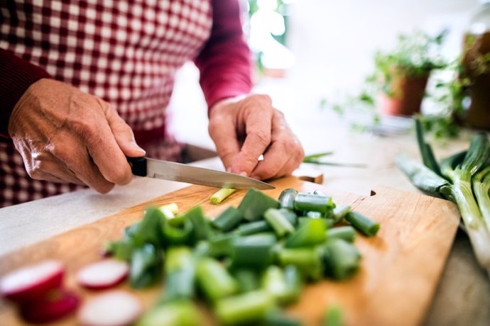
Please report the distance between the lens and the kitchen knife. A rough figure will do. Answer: 40 cm
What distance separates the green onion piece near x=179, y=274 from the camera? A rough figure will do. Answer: 27 cm
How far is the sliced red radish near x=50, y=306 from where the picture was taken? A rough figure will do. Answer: 26 cm
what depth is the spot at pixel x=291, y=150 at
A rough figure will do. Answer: 43 cm
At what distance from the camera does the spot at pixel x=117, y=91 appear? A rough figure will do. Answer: 50 cm
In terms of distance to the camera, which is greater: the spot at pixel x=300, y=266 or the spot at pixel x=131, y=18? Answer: the spot at pixel x=131, y=18
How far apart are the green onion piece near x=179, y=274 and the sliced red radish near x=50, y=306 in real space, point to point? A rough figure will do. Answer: 8 cm
